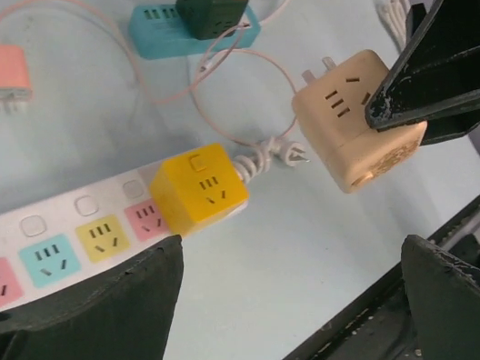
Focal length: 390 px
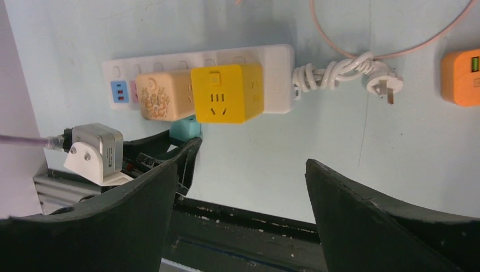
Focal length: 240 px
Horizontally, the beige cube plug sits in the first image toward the right.
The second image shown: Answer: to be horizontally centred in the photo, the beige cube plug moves right.
